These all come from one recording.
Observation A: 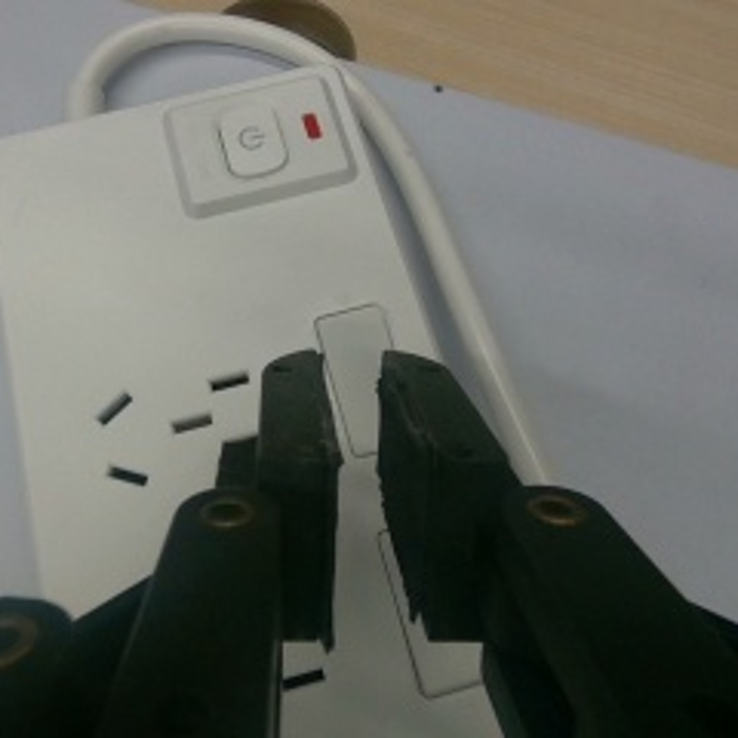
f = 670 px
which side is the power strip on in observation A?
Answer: left
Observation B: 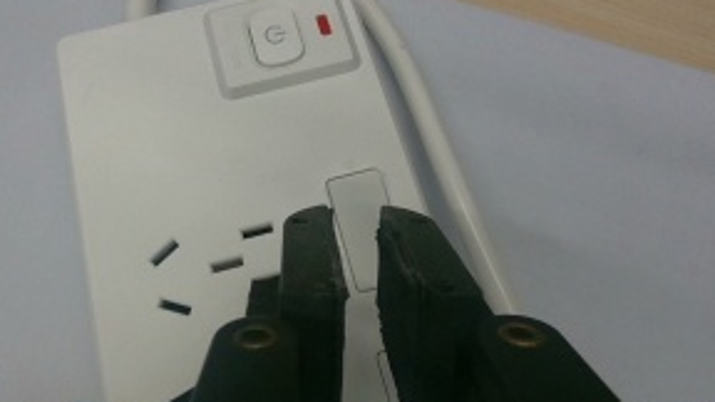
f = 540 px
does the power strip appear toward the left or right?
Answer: left
